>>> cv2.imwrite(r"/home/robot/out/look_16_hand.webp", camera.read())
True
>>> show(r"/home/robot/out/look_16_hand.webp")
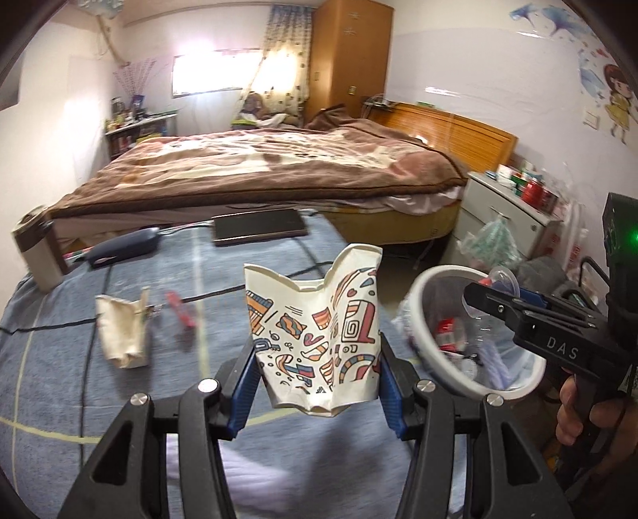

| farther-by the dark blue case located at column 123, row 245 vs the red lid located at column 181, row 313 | 70 millimeters |
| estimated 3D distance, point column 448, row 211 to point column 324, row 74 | 1794 millimeters |
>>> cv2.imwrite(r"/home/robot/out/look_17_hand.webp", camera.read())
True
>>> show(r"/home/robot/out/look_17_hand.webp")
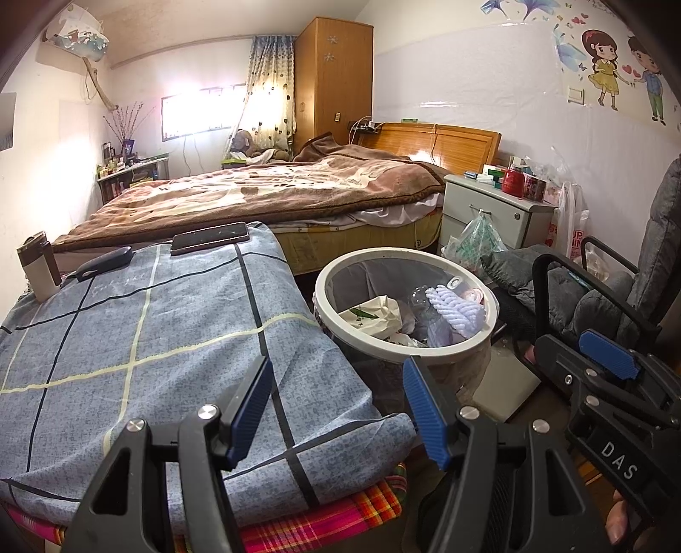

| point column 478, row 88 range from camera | 981 millimeters |
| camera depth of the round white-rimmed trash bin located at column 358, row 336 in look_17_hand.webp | 252 millimeters |
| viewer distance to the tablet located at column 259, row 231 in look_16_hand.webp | 377 millimeters |
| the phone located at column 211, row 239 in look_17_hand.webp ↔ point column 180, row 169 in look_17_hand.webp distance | 2618 millimeters |
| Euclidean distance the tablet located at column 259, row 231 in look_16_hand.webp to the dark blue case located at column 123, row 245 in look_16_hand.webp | 228 millimeters |
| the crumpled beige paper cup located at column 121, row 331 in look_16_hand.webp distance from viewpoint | 182 millimeters |
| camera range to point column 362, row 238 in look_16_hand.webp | 859 millimeters |
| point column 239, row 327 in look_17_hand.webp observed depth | 266 millimeters |
